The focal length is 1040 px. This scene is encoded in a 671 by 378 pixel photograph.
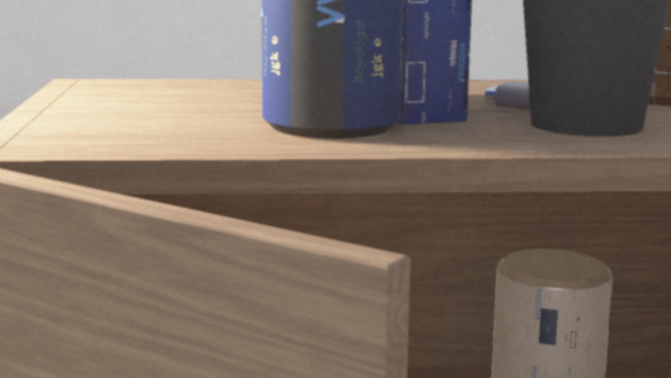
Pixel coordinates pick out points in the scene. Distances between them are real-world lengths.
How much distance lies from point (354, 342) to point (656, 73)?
368mm

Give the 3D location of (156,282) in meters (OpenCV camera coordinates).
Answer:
(-0.067, 0.035, 0.390)

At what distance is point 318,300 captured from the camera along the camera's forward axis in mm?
347

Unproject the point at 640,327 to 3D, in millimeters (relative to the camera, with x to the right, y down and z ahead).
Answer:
(232, 105, 796)

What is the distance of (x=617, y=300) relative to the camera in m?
0.789

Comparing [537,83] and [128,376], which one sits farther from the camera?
[537,83]

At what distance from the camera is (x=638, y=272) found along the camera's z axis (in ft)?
2.576

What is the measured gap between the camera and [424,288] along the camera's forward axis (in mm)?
775

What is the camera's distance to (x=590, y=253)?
77.8 centimetres

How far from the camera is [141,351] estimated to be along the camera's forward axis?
0.402 m

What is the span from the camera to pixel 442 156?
0.488 m

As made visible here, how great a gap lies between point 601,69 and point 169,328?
0.265m

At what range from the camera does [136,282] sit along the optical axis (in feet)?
1.299

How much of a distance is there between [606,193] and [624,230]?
0.105 ft
